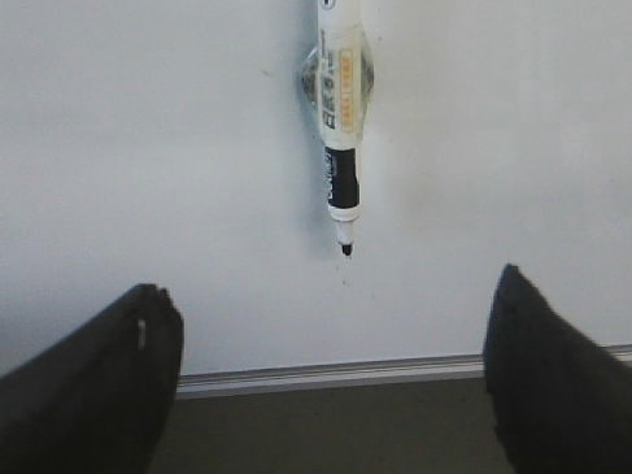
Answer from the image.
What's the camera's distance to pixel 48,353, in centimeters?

8.8cm

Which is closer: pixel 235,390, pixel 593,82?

pixel 593,82

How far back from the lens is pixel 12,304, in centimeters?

32.4cm

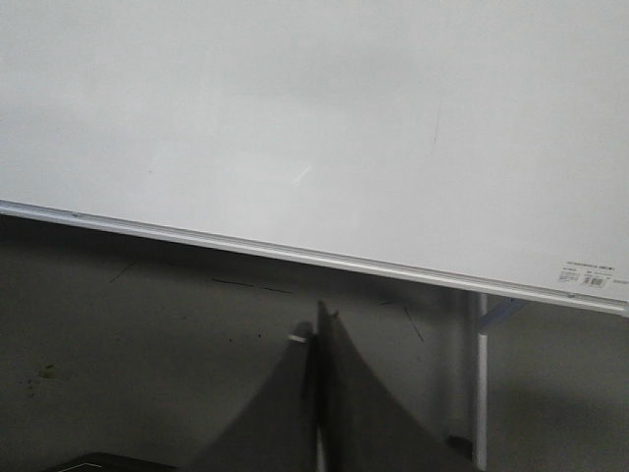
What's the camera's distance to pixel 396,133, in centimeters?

42.2cm

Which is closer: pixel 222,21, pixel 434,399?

pixel 222,21

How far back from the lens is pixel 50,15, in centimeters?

40.7cm

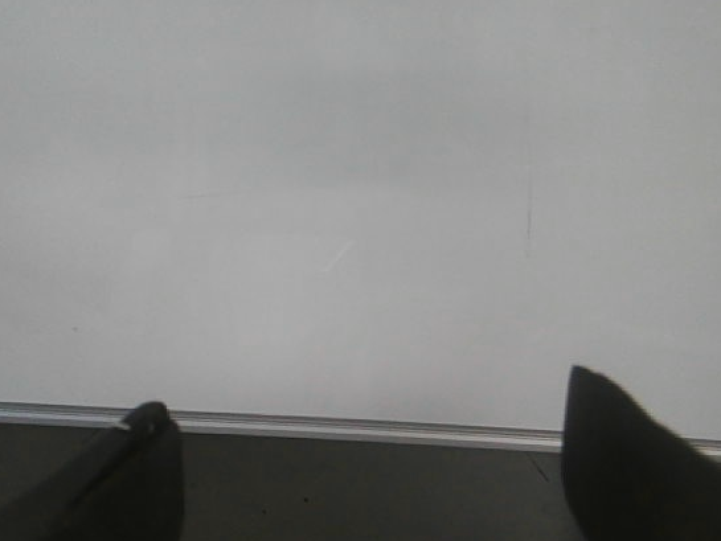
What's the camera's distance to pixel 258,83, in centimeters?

31.1cm

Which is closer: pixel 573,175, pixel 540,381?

pixel 573,175

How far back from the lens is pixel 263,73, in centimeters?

30.8cm

